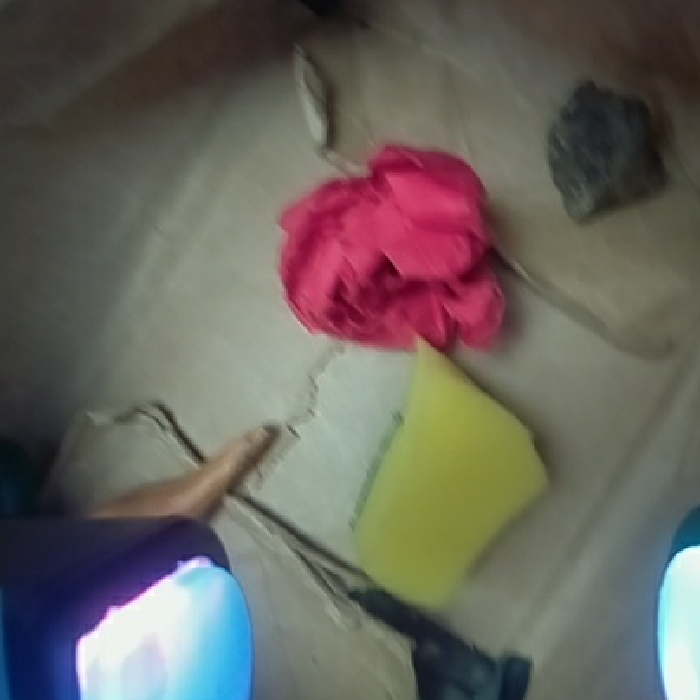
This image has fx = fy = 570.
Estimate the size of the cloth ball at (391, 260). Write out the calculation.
Physical size ≈ 5.6 cm
Edge pixels: (389, 146), (393, 349)
Size in the image = √((393 − 389)² + (349 − 146)²) = 203 px
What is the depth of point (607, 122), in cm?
14.3
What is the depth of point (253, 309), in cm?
18.3
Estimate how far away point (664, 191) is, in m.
0.17
